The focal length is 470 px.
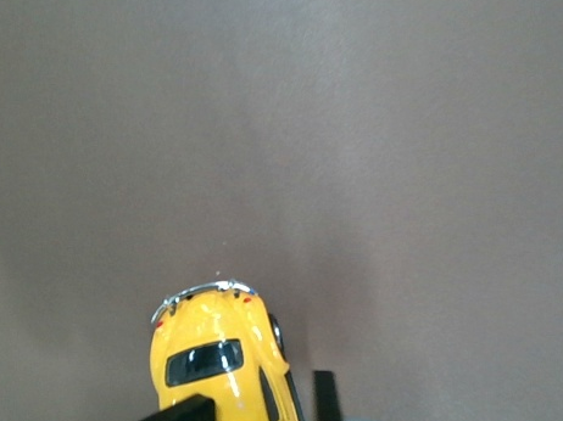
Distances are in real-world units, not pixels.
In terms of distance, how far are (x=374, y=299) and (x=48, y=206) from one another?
0.133 meters

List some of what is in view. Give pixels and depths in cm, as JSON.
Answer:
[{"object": "car", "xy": [215, 342], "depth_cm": 14.5}]

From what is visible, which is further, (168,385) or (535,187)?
(535,187)

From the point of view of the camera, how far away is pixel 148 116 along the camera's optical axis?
0.188 meters

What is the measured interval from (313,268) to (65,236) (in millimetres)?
98

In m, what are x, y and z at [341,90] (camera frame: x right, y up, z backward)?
(0.024, 0.047, -0.185)

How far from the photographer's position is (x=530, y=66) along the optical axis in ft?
0.594

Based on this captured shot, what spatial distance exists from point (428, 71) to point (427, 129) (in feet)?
0.076

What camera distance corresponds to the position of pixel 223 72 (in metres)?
0.188

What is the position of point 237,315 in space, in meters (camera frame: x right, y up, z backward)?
(-0.014, -0.033, -0.148)

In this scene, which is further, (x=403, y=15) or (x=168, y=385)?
(x=403, y=15)

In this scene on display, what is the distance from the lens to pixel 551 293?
0.174 metres

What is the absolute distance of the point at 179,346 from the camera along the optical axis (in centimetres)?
14.6

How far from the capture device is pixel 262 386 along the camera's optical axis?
145 mm

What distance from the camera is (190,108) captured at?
18.8 cm

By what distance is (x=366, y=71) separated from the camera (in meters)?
0.185

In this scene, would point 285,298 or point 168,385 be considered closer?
point 168,385

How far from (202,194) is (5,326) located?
93 millimetres
